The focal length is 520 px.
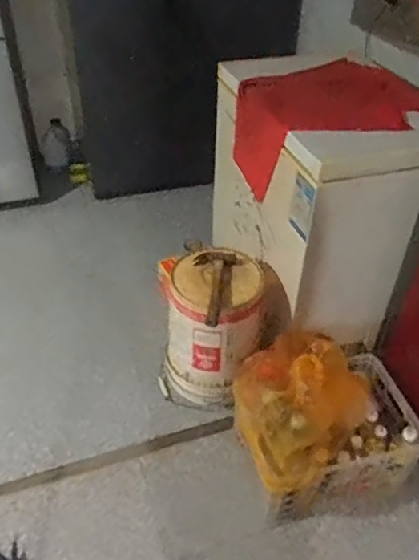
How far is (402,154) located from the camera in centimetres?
131.7

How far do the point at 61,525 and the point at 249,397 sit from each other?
24.31 inches

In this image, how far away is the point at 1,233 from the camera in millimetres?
2286

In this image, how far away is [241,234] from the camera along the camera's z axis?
5.879 feet

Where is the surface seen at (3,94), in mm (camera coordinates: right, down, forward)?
(-820, -738, 2062)

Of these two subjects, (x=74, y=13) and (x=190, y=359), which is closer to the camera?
(x=190, y=359)

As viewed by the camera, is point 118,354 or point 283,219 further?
point 118,354

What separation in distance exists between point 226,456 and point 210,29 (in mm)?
1855

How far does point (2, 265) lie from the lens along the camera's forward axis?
2153 millimetres

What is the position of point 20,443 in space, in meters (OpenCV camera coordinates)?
(-0.564, 0.486, 1.573)

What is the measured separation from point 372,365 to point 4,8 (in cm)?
220.0

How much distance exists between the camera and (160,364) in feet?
5.75

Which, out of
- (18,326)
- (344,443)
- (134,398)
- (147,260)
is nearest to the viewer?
(344,443)

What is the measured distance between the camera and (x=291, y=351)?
144.5 centimetres

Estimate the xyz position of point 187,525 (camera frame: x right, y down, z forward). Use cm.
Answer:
(-6.0, 67.8, 146.5)

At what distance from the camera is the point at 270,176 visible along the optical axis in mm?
1469

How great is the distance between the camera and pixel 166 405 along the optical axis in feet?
5.52

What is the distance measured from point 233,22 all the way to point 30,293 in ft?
4.89

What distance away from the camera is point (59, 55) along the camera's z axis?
8.207 feet

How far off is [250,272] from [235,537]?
72.6cm

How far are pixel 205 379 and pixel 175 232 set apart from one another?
2.955ft

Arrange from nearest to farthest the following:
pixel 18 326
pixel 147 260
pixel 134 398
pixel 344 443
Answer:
pixel 344 443
pixel 134 398
pixel 18 326
pixel 147 260

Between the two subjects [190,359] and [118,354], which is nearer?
[190,359]
